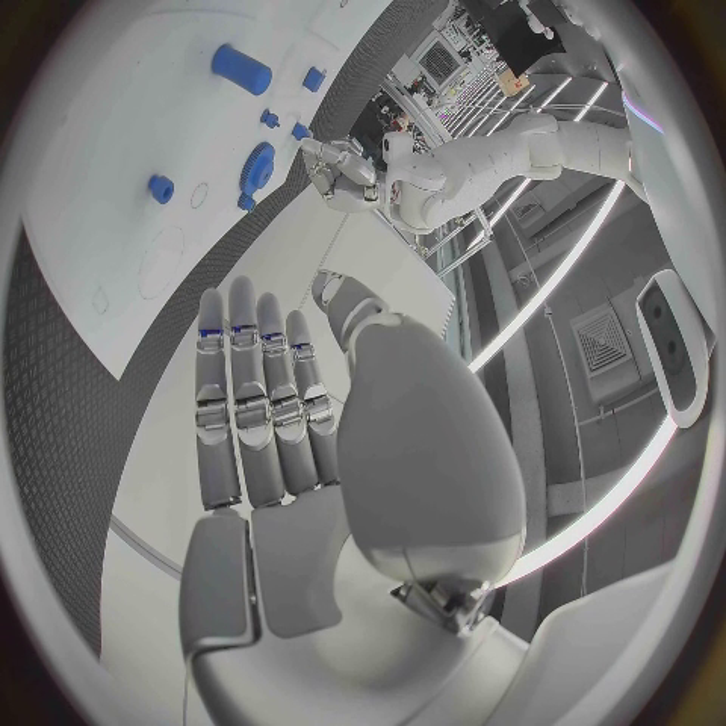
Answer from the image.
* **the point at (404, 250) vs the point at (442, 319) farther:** The point at (442, 319).
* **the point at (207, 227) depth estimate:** 0.6 ft.
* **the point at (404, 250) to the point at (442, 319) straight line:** 1.8 ft.
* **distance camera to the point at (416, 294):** 4.7 ft.
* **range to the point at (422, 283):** 4.6 ft.
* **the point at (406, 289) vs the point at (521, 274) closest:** The point at (406, 289).
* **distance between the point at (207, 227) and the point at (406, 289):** 4.5 ft.
